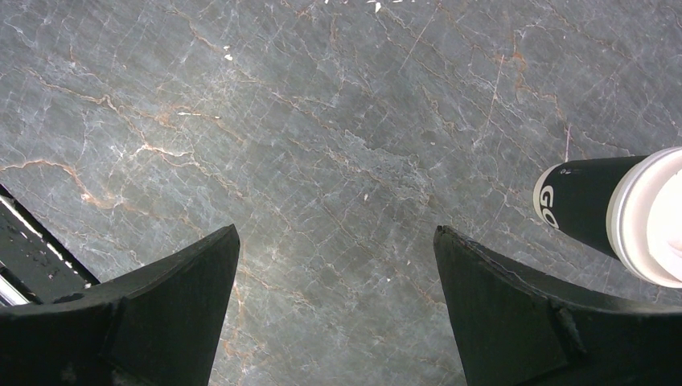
Query: how far sideways is the white sip lid seen at (645, 205) from the tool tip
(in inches)
Result: 7.2 inches right
Query: What's the approach distance from the fingertips to the white sip lid seen at (645, 205)? (in inches)
Result: approximately 1.7 inches
